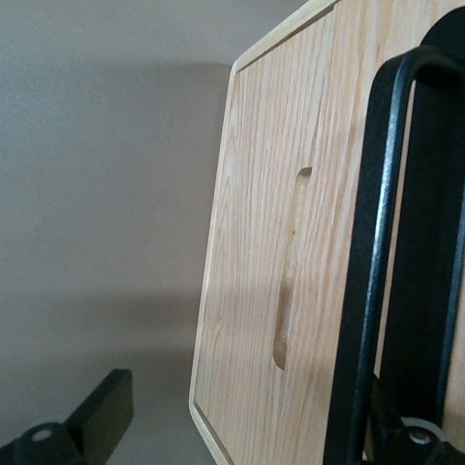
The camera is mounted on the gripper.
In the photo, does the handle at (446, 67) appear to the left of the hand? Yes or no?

No

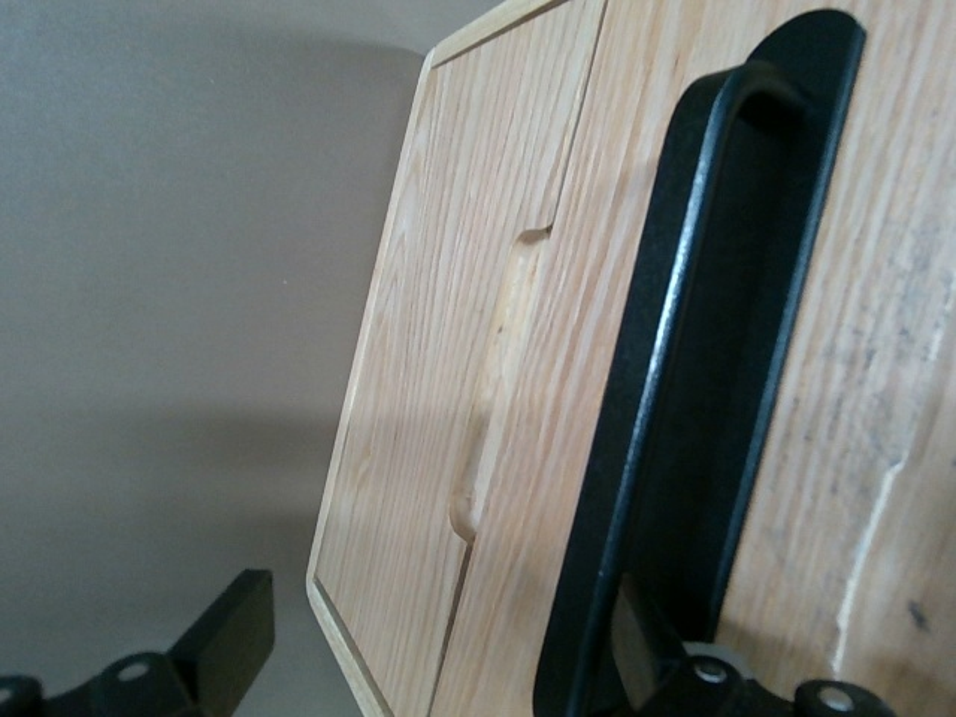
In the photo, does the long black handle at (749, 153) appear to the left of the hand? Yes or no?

No

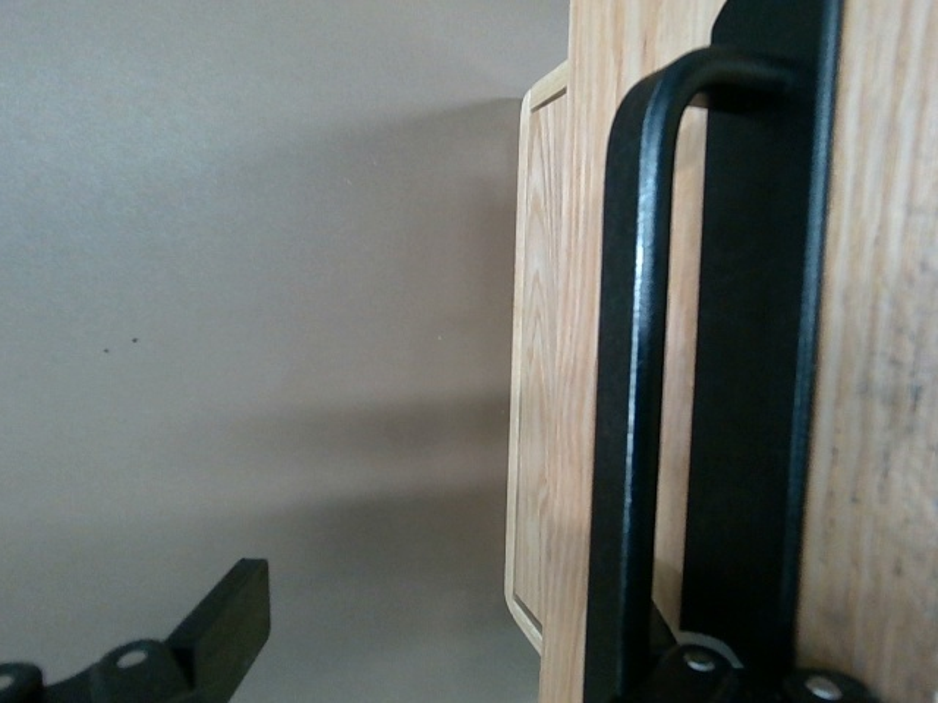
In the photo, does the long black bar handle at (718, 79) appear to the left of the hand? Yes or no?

No

